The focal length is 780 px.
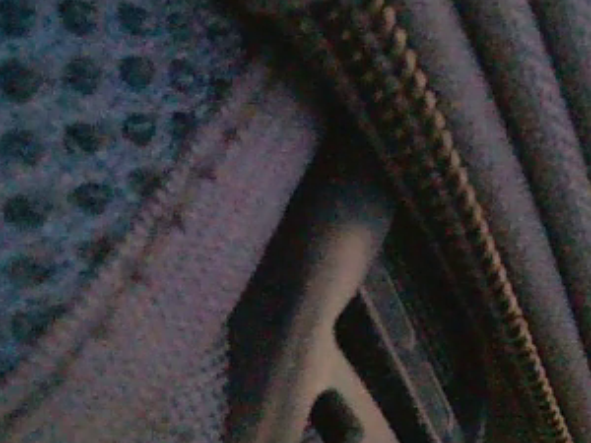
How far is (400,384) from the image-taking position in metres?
0.064

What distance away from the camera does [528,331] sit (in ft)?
0.223

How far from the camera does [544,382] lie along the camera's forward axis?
7.3 centimetres

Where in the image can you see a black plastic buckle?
(349, 412)

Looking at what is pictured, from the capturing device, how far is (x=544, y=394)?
2.89 inches

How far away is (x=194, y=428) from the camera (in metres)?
0.059
